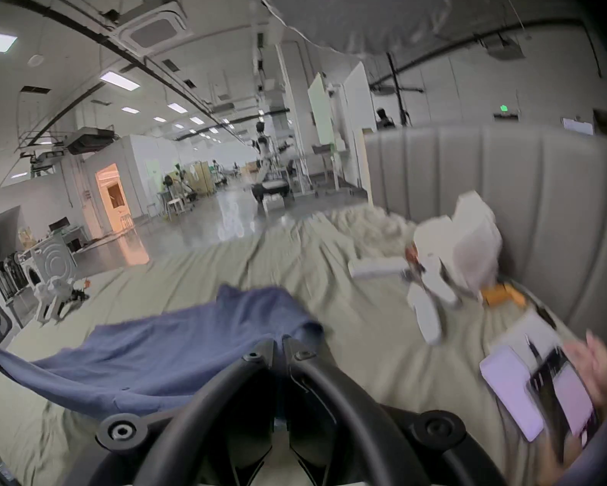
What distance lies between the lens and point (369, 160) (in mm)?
940

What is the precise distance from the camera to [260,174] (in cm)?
395.9

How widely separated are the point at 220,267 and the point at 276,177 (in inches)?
155.76

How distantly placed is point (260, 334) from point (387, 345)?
22.7 centimetres

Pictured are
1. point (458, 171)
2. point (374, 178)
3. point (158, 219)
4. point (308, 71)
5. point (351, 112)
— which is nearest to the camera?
point (458, 171)

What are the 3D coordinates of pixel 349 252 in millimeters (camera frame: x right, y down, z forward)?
(138, 29, 643)

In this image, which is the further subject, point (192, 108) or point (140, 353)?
point (192, 108)

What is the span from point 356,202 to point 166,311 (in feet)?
9.254

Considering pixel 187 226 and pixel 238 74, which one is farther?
pixel 238 74

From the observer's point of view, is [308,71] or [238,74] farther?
[238,74]

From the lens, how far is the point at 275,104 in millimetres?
6503

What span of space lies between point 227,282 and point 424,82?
10395mm

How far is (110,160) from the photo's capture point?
496.2cm

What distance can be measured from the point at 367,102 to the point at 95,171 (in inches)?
329.82

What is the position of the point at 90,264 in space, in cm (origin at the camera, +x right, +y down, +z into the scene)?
(-442.5, 43.4, 305.1)

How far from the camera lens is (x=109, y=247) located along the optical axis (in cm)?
390.2

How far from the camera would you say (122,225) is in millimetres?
5580

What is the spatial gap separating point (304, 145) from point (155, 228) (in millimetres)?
4379

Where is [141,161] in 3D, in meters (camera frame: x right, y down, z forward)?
(-5.211, -2.712, 5.448)

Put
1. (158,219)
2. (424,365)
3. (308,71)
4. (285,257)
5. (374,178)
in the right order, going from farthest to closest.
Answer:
(158,219)
(308,71)
(374,178)
(285,257)
(424,365)

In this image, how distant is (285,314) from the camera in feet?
1.381

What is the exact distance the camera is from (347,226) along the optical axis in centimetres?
83.7

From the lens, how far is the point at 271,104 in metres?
6.486
